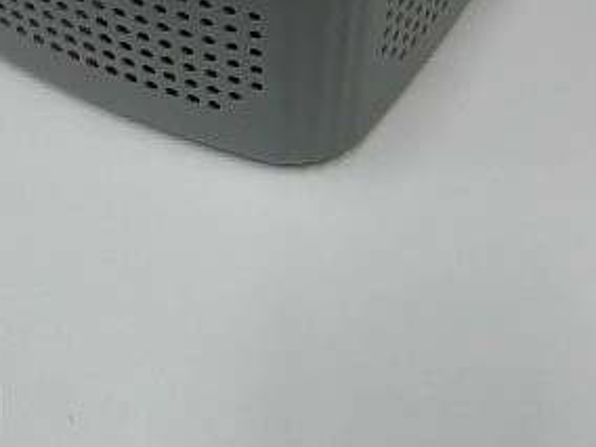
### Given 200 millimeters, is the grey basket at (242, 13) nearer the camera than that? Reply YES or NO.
NO.

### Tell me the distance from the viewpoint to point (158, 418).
399 millimeters.

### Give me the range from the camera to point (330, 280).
436 millimeters.

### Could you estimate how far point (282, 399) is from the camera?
405 millimeters.

